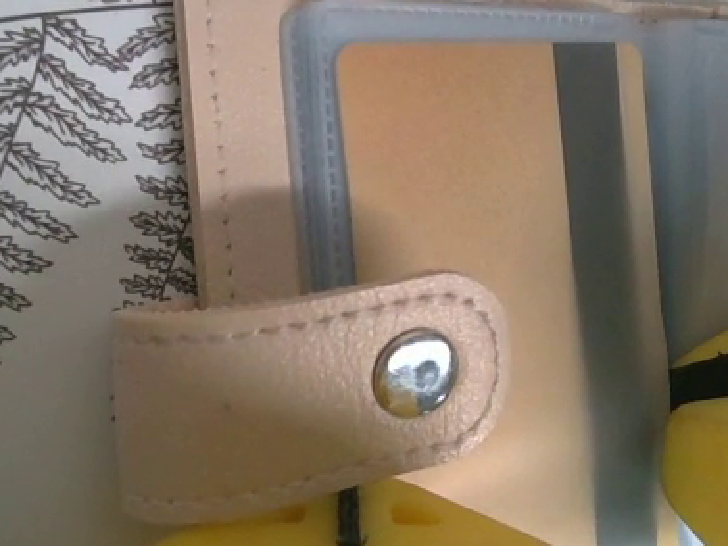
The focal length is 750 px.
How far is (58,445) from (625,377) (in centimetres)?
8.1

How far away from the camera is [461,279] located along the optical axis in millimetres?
78

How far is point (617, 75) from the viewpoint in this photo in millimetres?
114

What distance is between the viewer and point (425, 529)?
0.08 meters

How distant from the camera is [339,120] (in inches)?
3.58

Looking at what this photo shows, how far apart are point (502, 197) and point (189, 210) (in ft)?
0.14

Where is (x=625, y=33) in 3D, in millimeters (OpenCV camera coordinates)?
(41, -37, 116)

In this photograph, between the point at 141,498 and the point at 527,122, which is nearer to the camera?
the point at 141,498

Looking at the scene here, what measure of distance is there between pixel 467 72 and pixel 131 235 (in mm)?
49

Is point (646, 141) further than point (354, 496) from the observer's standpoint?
Yes

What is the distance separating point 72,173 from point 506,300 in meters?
0.06

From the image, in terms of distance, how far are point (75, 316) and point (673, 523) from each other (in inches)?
3.91

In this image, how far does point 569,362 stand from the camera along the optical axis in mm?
110

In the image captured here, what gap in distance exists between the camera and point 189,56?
84 millimetres

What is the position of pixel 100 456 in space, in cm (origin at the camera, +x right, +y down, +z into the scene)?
(-3.0, 2.1, 8.5)

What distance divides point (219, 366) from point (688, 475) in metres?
0.07

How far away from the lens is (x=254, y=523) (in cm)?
7.8

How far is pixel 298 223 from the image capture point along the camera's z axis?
3.54 inches

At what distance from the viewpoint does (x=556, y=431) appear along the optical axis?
109 mm

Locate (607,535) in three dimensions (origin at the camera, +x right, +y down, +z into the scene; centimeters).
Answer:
(3.7, 3.9, 11.6)

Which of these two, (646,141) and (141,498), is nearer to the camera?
(141,498)
